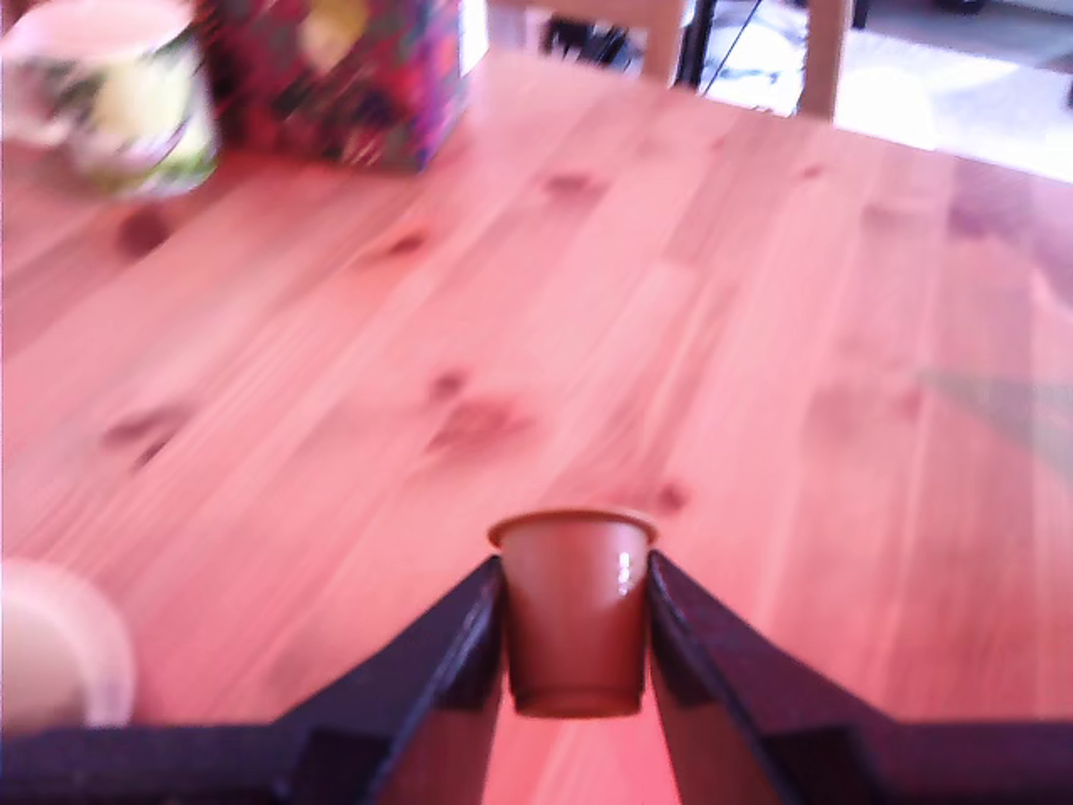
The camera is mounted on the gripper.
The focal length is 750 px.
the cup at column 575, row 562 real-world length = 2.9 cm
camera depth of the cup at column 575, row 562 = 11.3 cm
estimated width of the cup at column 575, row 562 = 2.1 cm
